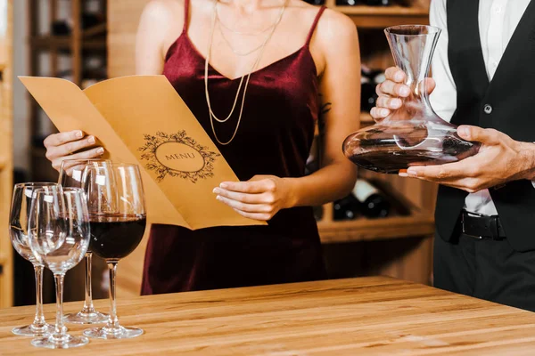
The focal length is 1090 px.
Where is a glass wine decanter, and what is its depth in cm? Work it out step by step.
Position in the image: (412, 117)
Opposite edges: (396, 173), (421, 27)
Apparent size = sqrt((421 - 396)^2 + (173 - 27)^2) = 148 px
Real size: about 18.5 cm
Depth = focal length * real size / apparent size = 1090 * 18.5 / 148 = 136.2 cm
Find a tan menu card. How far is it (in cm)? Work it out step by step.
Position in the image: (148, 143)
Opposite edges: (20, 77), (264, 223)
Apparent size = sqrt((264 - 20)^2 + (223 - 77)^2) = 284 px
Real size: about 37.0 cm
Depth = focal length * real size / apparent size = 1090 * 37.0 / 284 = 142.0 cm
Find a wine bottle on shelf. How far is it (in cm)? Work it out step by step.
Position in the image: (371, 199)
Opposite edges: (357, 180), (385, 216)
Apparent size = sqrt((385 - 357)^2 + (216 - 180)^2) = 46 px
Real size: about 11.4 cm
Depth = focal length * real size / apparent size = 1090 * 11.4 / 46 = 270.1 cm
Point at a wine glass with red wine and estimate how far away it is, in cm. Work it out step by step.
Position in the image: (116, 232)
Opposite edges: (112, 337), (119, 163)
Apparent size = sqrt((119 - 112)^2 + (337 - 163)^2) = 174 px
Real size: about 18.9 cm
Depth = focal length * real size / apparent size = 1090 * 18.9 / 174 = 118.4 cm
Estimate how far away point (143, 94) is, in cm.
138.4
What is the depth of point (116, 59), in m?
2.50
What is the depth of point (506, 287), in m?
1.62
